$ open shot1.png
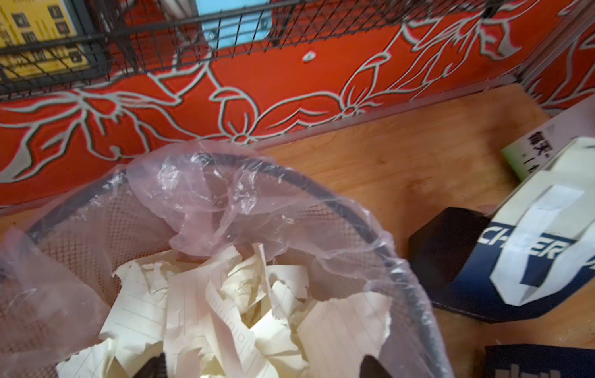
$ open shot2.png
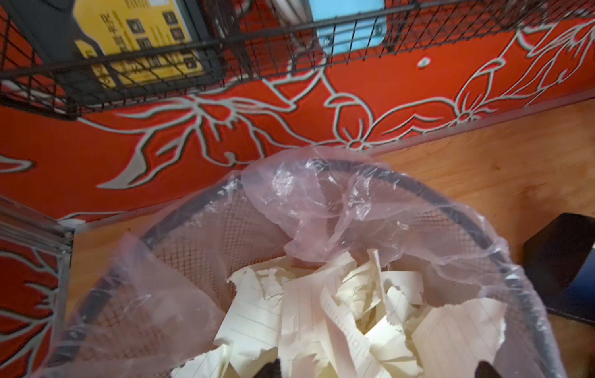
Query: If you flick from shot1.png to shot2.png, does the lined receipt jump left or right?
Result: right
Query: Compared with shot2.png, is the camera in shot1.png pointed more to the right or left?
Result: right
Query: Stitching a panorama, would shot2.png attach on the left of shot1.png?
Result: yes
